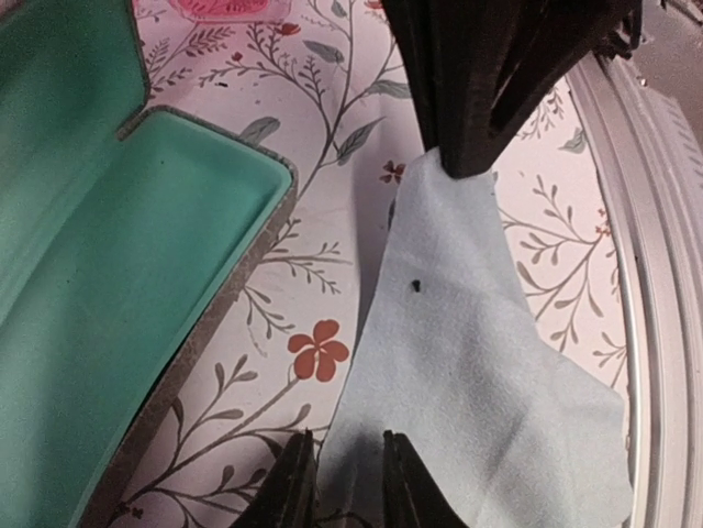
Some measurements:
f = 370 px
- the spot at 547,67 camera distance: 77 millimetres
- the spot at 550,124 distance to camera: 158 millimetres
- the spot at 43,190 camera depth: 89 millimetres
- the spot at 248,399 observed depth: 100 millimetres
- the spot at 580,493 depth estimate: 96 millimetres
